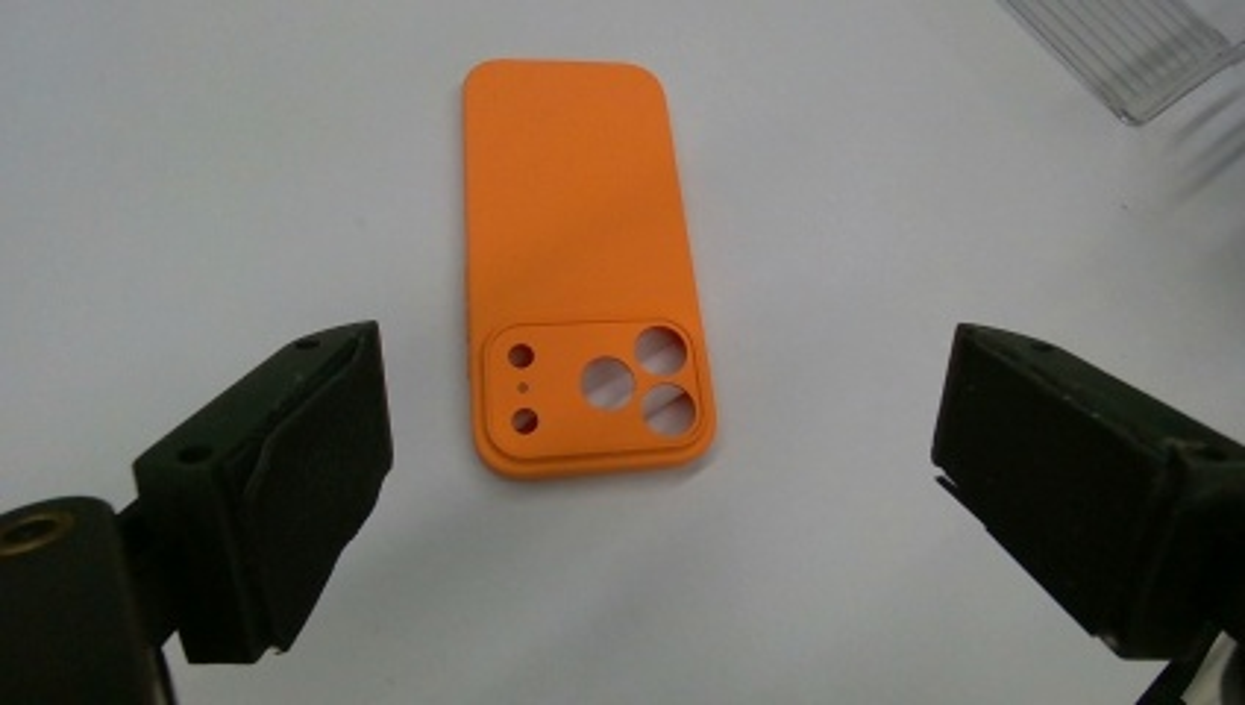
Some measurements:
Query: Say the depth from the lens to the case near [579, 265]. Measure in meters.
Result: Roughly 0.210 m.
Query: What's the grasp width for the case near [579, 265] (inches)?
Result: Something like 3.0 in.
